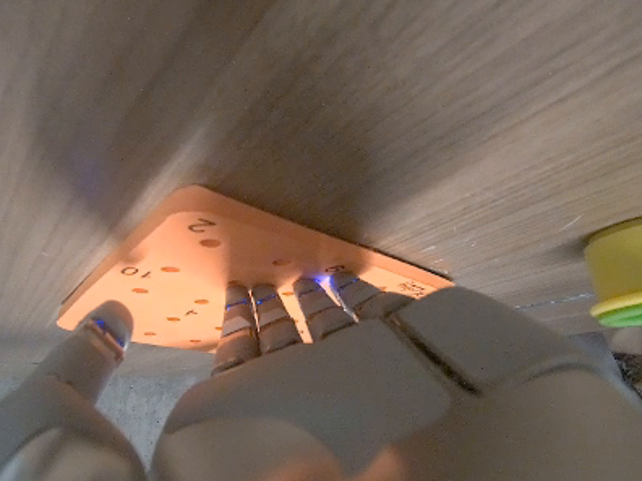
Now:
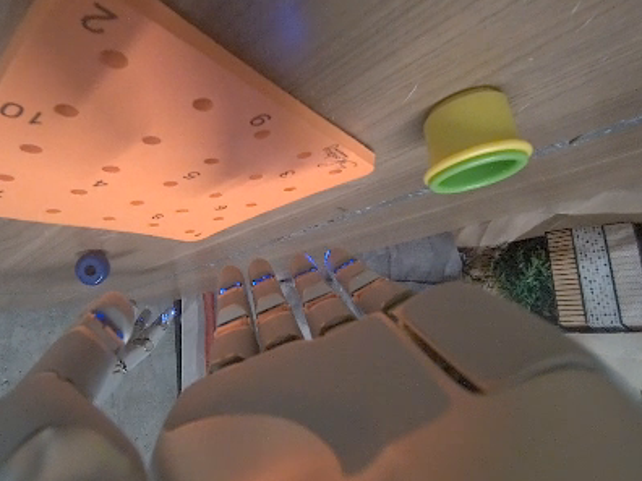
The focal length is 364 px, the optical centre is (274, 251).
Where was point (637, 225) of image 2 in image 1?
out of view
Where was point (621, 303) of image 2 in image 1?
out of view
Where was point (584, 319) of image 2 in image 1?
out of view
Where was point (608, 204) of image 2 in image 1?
out of view
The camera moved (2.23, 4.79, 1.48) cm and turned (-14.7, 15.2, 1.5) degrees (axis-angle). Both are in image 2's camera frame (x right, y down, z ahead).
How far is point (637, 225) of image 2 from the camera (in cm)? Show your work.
Same point in image 1: out of view, so can't triangulate
Estimated depth ≈ 44.3 cm
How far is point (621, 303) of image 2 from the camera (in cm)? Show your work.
Same point in image 1: out of view, so can't triangulate
Estimated depth ≈ 44.3 cm
